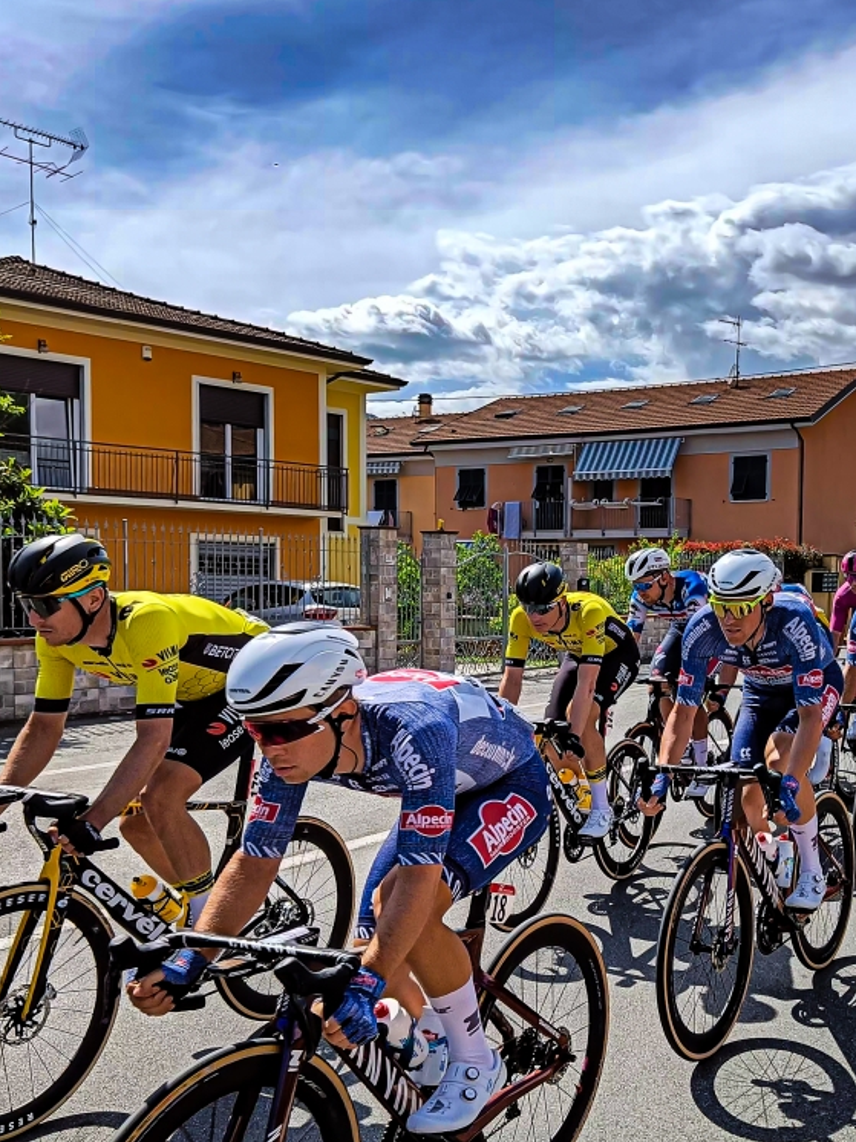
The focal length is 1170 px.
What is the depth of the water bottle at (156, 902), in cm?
430.9
